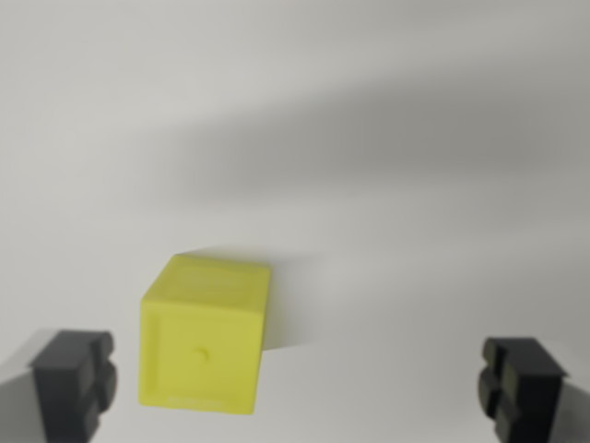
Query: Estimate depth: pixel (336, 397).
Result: 27.6 cm
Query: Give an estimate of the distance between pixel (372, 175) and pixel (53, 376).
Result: 18.1 cm
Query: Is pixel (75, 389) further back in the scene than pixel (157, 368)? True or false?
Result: False
